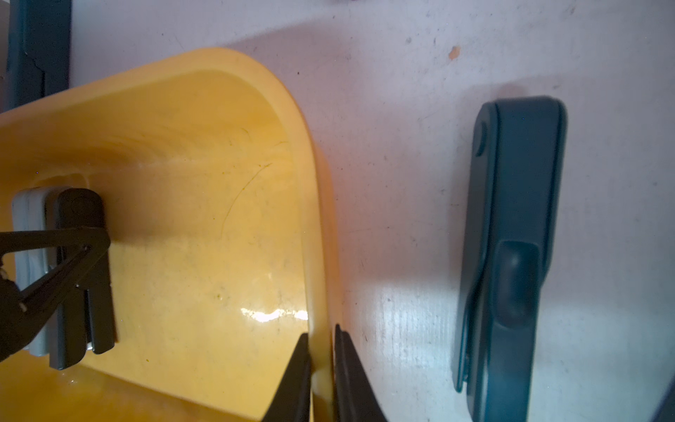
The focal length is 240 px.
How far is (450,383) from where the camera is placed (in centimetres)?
14.2

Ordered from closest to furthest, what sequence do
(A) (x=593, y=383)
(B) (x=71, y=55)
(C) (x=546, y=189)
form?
(C) (x=546, y=189), (A) (x=593, y=383), (B) (x=71, y=55)

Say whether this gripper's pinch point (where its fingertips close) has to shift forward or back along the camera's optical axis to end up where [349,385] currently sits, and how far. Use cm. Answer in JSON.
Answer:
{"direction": "back", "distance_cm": 2.8}

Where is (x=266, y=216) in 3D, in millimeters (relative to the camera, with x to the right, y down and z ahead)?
(-42, 3, 159)

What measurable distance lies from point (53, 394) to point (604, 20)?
1.544 ft

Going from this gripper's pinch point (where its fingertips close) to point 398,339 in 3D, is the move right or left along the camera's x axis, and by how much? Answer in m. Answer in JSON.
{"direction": "right", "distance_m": 0.043}

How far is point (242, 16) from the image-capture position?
0.568 ft

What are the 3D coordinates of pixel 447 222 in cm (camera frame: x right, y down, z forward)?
(6.9, 0.7, 13.8)

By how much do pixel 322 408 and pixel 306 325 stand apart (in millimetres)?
86

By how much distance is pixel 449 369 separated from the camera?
0.142m

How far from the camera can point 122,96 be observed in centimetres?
11.2

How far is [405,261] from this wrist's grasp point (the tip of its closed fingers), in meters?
0.072

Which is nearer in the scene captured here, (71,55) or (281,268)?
(281,268)

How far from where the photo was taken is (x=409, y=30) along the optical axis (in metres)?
0.139

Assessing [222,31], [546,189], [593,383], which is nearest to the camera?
[546,189]

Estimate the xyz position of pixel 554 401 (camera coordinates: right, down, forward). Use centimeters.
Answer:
(12.1, 9.5, 12.6)

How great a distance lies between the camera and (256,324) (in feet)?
0.549

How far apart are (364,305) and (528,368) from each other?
0.272 ft

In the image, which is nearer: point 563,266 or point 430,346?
point 563,266

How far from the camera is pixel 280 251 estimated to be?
0.159 meters

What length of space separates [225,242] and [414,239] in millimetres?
129

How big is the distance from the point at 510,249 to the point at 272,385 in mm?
168

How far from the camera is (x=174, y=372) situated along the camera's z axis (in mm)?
196

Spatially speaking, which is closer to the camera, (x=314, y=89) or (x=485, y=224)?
(x=485, y=224)

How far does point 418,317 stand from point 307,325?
72 mm

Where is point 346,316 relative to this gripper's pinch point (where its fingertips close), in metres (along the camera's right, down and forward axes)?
(0.011, 0.015, 0.063)

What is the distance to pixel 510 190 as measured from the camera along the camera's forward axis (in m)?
0.102
